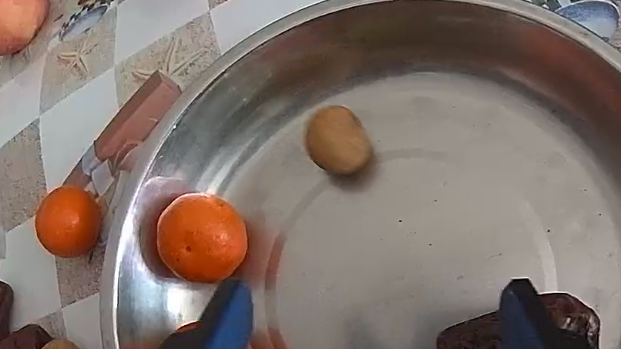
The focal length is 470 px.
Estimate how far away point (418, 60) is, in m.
0.195
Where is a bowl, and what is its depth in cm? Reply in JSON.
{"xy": [526, 152], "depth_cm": 18.0}
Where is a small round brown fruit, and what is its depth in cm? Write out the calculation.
Pixel: (337, 145)
Edge pixels: (319, 109), (353, 173)
Size in pixels = sqrt((353 - 319)^2 + (173 - 109)^2) = 72 px
Physical size ≈ 2.8 cm
Depth = focal length * physical size / size in pixels = 470 * 2.8 / 72 = 18.3 cm
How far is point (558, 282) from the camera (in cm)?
16.1
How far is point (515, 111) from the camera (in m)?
0.185
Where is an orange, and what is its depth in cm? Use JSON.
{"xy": [201, 233], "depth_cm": 16.5}
